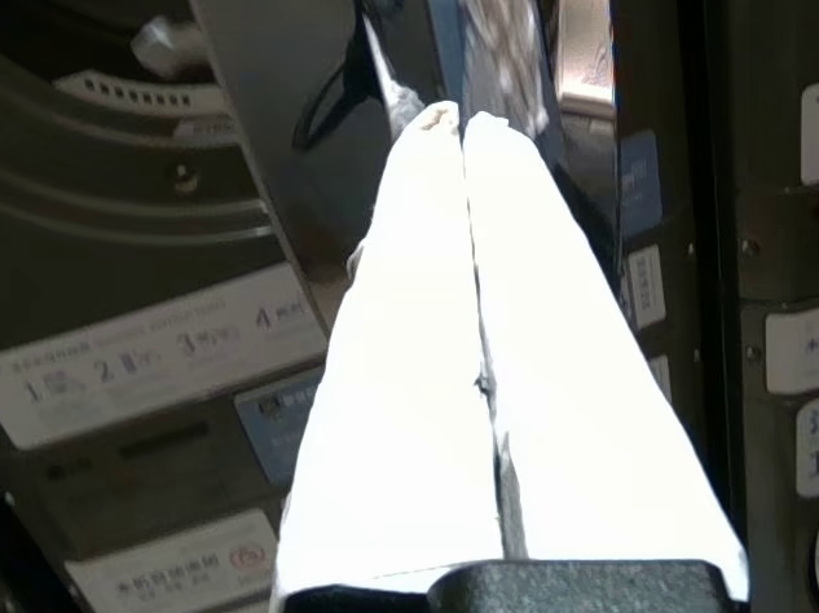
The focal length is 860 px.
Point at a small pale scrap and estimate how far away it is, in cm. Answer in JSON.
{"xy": [162, 44], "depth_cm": 61.7}
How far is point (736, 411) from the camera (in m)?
0.931
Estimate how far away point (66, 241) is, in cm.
62.8
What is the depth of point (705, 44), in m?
0.722
